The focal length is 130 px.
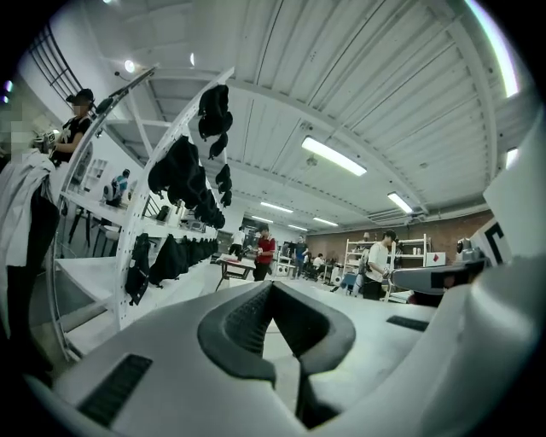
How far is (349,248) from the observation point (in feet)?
16.086

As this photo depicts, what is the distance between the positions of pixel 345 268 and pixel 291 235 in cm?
275.1

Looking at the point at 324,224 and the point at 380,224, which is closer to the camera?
the point at 380,224

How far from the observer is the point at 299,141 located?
205.8 cm

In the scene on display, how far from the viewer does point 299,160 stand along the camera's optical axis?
8.484ft

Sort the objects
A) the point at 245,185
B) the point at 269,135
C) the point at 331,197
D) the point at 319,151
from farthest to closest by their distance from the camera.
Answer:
the point at 245,185
the point at 331,197
the point at 269,135
the point at 319,151

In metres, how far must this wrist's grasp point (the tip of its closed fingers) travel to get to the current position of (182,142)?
0.564

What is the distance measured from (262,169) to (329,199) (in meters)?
2.153

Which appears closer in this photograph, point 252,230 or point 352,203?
point 352,203

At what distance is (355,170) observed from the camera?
1865mm

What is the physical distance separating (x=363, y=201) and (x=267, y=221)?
3736 mm

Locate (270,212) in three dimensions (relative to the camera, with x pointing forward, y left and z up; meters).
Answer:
(5.417, 0.014, 0.266)

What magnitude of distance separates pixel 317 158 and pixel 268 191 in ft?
7.734

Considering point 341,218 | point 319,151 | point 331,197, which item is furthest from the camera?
point 341,218

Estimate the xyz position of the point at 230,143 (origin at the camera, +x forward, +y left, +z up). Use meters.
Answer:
(2.439, 0.851, 1.575)

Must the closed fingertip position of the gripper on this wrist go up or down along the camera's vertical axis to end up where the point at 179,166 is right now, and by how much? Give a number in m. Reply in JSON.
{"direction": "up", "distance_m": 0.238}

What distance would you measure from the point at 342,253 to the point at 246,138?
214.12 inches

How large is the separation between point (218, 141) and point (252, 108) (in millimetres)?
1357

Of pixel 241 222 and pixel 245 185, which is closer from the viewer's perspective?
pixel 245 185

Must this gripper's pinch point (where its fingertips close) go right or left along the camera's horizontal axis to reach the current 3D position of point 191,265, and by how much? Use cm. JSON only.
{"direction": "left", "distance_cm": 60.3}

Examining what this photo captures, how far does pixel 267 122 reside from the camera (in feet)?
5.927

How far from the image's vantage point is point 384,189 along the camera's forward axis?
262.2 centimetres

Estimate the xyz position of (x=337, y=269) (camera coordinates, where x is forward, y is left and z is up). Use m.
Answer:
(4.940, -2.816, -2.169)

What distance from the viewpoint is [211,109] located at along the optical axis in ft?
1.599

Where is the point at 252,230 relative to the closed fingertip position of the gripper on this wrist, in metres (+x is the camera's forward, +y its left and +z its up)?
(5.251, 0.808, -0.435)

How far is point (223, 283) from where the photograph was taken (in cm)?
262.7

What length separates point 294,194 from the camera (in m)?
4.171
